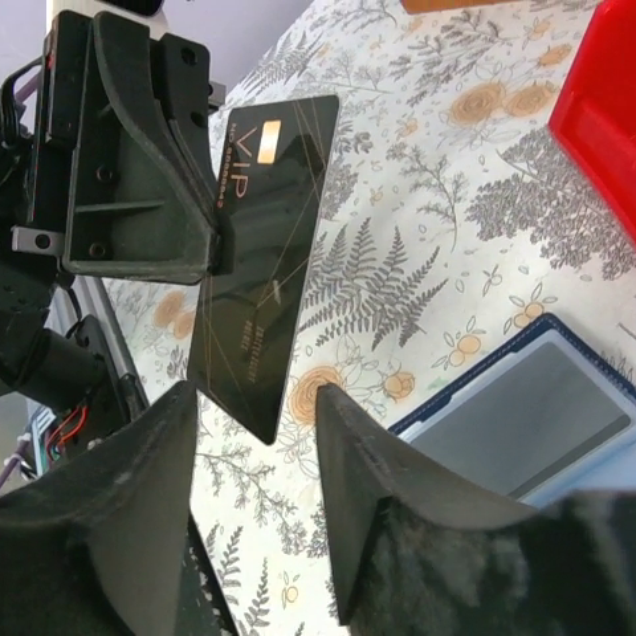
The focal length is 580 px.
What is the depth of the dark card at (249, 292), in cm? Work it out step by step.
Real size ≈ 8.5 cm
Endpoints: (227, 412), (285, 102)
Size in the image = √((285 − 227)² + (412 − 102)²) = 315 px
Depth = focal length × real size / size in the image = 580 × 8.5 / 315 = 15.7 cm
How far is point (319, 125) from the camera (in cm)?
13.9
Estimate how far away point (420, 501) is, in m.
0.073
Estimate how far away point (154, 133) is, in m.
0.199
